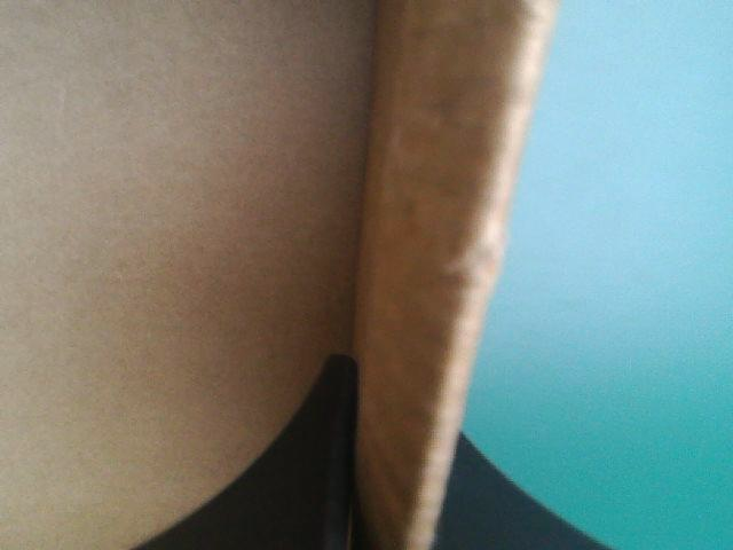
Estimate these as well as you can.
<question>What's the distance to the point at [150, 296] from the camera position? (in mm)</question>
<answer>129 mm</answer>
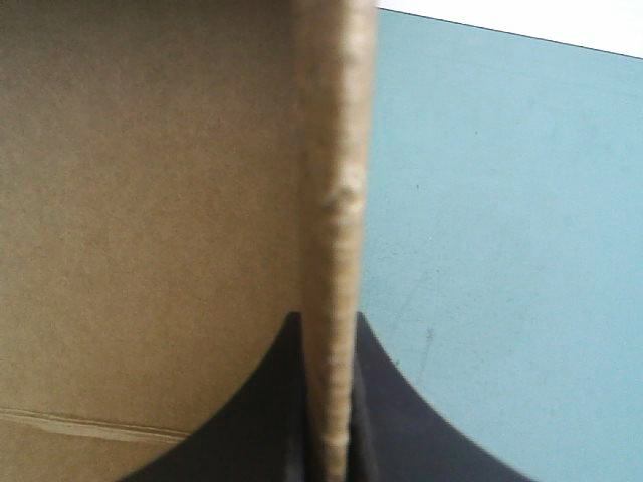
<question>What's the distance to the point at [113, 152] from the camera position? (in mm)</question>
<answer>153 mm</answer>
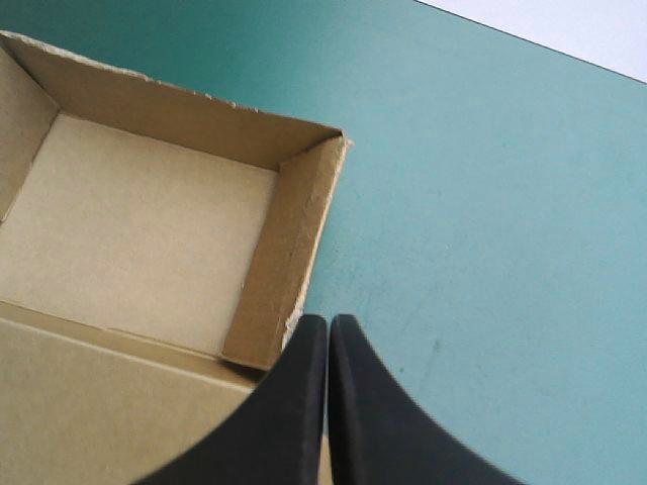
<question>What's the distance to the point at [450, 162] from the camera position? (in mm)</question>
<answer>487 mm</answer>
